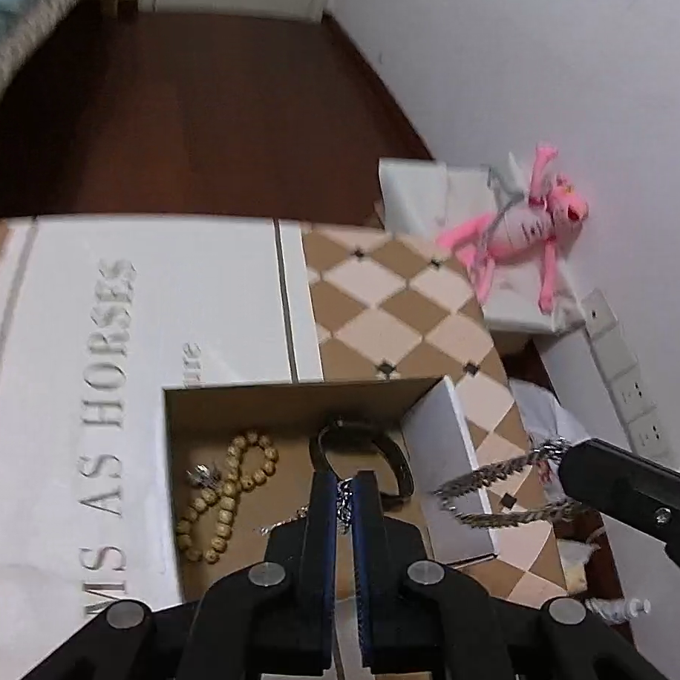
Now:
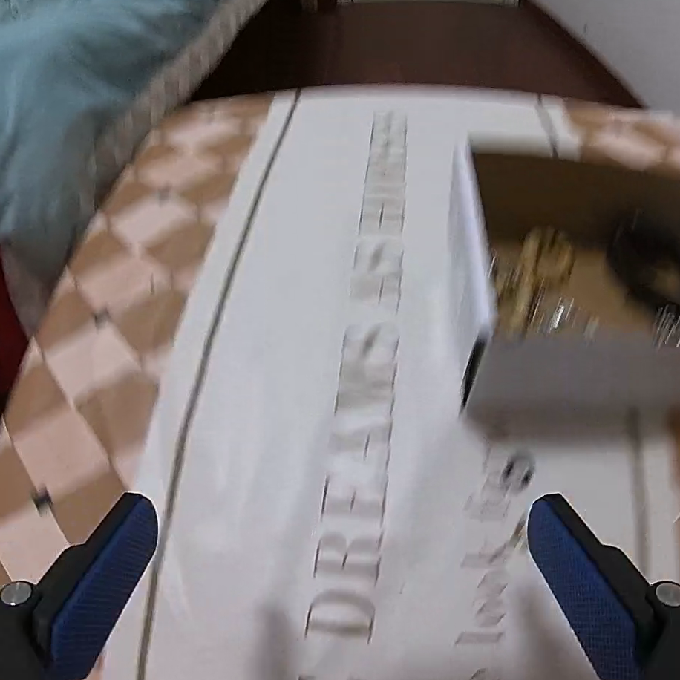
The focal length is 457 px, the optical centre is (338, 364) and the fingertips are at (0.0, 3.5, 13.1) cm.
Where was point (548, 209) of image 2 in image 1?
[255, 418]
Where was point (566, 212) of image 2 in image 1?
[275, 416]
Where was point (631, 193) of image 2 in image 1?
[340, 397]
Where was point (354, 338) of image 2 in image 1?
[89, 555]
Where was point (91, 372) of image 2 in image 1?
out of view
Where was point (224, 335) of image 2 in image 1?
out of view
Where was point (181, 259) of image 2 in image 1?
out of view
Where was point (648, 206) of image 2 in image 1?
[359, 404]
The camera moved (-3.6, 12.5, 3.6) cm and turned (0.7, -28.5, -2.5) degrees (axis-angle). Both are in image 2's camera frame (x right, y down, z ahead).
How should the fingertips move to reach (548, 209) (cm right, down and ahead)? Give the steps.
Match in image 1: (255, 418)
Lens distortion: too large to triangulate
Depth by eye ≈ 23.1 cm
Right of the camera ≈ 12.0 cm
Down from the camera ≈ -8.9 cm
From the fingertips = (right, down, depth) - fingertips = (12.0, -8.9, 23.1) - (0.0, 3.5, 13.1) = (12.0, -12.4, 10.0) cm
Would closing now pinch that exact spot? no
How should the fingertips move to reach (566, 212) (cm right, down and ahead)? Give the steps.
Match in image 1: (275, 416)
Lens distortion: too large to triangulate
Depth by eye ≈ 23.1 cm
Right of the camera ≈ 13.3 cm
Down from the camera ≈ -8.8 cm
From the fingertips = (right, down, depth) - fingertips = (13.3, -8.8, 23.1) - (0.0, 3.5, 13.1) = (13.3, -12.3, 10.0) cm
Would closing now pinch that exact spot? no
